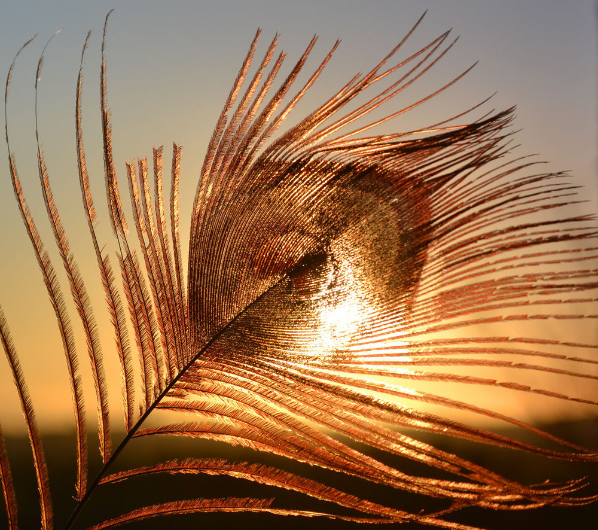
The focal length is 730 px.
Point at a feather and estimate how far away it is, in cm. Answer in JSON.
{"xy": [104, 267], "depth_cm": 15.6}
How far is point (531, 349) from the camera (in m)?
0.15
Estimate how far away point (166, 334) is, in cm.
16.0
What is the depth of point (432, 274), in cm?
15.2
